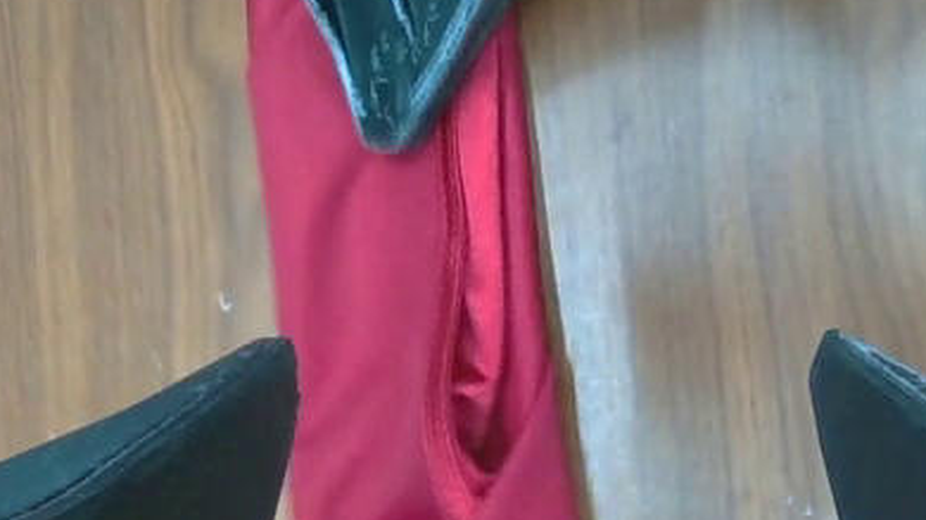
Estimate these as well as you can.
Please report the distance between the lens and the red napkin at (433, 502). [centimeters] Return JSON. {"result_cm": 24.5}
The red napkin is on the left or the right of the end effector? Return JSON. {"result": "left"}
